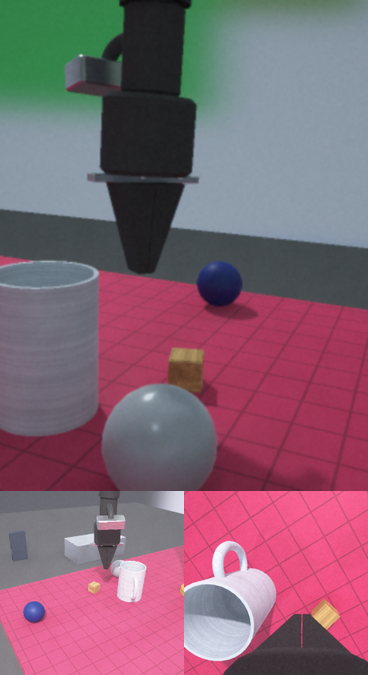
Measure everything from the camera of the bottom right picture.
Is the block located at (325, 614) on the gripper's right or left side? right
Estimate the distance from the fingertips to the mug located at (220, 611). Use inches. 5.2
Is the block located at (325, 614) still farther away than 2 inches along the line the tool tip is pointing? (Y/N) Y
